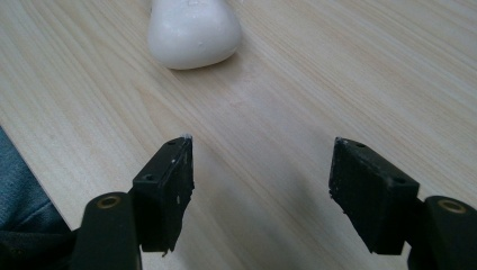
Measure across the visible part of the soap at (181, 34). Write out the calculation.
Actual span ≈ 4.9 cm
Edges: (147, 34), (241, 34)
Apparent span = 241 - 147 = 94 px
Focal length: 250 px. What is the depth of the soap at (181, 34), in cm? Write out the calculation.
Distance = focal length × actual span / apparent span = 250 × 4.9 / 94 = 13.0 cm
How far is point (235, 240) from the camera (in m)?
0.114
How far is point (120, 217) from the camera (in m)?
0.058
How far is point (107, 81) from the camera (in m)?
0.143
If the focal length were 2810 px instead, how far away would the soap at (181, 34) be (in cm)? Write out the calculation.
Distance = focal length × actual span / apparent span = 2810 × 4.9 / 94 = 146.5 cm
